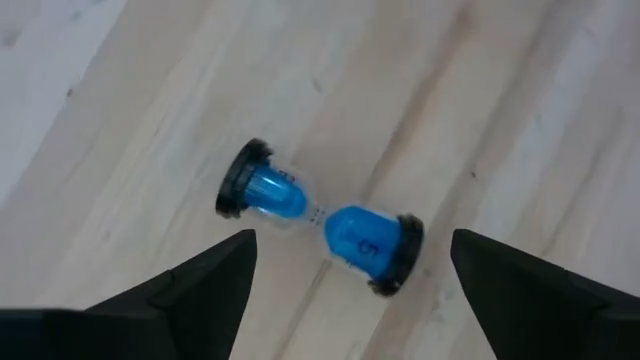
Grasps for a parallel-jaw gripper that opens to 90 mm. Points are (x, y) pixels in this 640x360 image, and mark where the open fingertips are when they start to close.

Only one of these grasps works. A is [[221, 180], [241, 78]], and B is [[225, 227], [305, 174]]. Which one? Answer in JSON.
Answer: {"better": "B", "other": "finger_hits_object"}

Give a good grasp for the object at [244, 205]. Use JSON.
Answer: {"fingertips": [[271, 235], [282, 131]]}

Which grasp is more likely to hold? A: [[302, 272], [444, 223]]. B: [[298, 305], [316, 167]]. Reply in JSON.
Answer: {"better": "A", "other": "slips"}

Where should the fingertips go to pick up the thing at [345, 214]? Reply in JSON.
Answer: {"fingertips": [[336, 278], [410, 193]]}

